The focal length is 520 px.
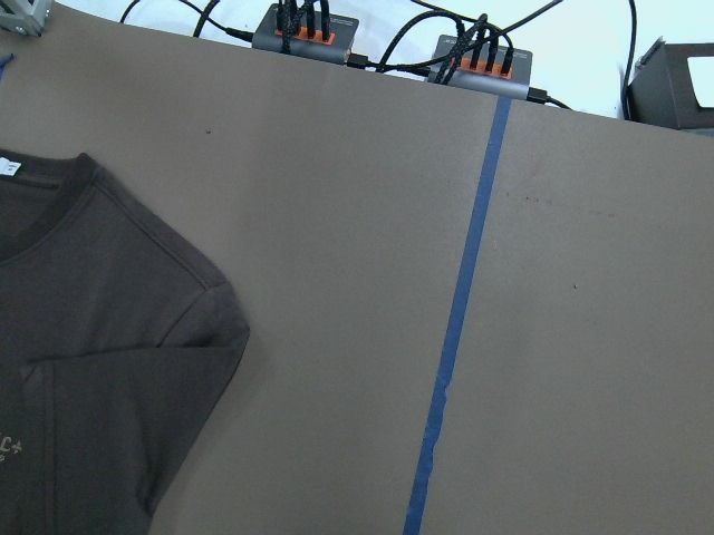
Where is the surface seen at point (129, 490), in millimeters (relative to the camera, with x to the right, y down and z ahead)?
(-150, 148, 338)

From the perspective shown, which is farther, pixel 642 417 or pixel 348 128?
pixel 348 128

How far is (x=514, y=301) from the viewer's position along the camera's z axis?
0.362 metres

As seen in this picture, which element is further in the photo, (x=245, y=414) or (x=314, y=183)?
(x=314, y=183)

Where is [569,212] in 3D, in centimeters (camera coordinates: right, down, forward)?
(15.4, -3.9, 37.6)

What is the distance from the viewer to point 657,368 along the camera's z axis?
34.8 cm

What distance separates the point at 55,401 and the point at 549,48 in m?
0.533

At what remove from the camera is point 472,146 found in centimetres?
39.0

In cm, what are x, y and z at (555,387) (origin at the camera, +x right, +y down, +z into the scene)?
(13.2, 8.2, 34.8)

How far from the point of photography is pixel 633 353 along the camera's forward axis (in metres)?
0.351

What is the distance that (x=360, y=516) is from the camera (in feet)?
1.093

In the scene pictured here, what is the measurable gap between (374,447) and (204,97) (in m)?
0.293

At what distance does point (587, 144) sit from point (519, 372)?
17.9cm

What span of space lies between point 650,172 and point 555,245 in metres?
0.093

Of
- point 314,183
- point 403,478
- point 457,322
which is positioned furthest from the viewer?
point 314,183

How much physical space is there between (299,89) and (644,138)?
0.870 ft

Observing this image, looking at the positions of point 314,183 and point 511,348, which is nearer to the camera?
point 511,348

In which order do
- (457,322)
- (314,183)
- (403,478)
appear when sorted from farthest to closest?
(314,183)
(457,322)
(403,478)

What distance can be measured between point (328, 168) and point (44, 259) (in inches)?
8.71

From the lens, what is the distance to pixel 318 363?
35.7cm

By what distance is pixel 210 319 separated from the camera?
365mm

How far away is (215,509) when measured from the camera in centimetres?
33.8

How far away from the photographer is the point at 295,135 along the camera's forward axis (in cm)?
39.7
